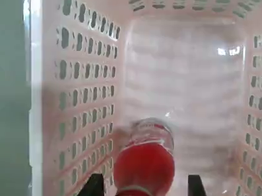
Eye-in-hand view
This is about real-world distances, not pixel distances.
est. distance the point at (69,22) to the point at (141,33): 131 millimeters.
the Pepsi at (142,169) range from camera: 174 millimeters.
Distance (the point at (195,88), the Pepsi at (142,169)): 155 millimeters.
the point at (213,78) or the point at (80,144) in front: The point at (80,144).
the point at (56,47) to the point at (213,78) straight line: 192 millimeters.
